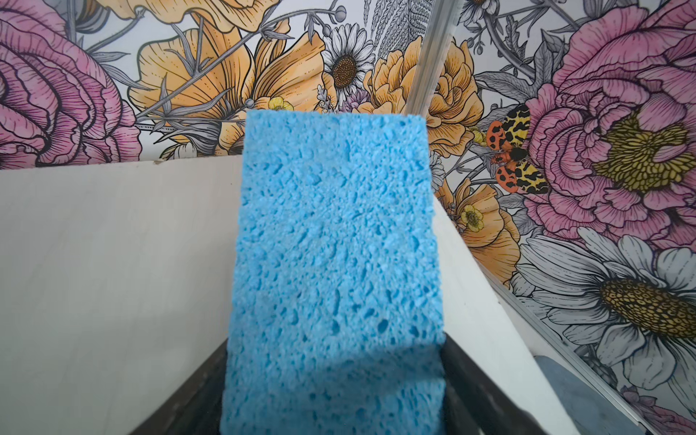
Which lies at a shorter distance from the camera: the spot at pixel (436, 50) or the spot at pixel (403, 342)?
The spot at pixel (403, 342).
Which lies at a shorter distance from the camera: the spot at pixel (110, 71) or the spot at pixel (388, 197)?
The spot at pixel (388, 197).
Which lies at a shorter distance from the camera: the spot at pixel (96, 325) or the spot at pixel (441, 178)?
The spot at pixel (96, 325).
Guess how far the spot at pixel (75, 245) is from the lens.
133 millimeters.
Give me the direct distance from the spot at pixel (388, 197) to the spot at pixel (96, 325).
138 millimeters.
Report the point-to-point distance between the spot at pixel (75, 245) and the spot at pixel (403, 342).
175 millimeters.
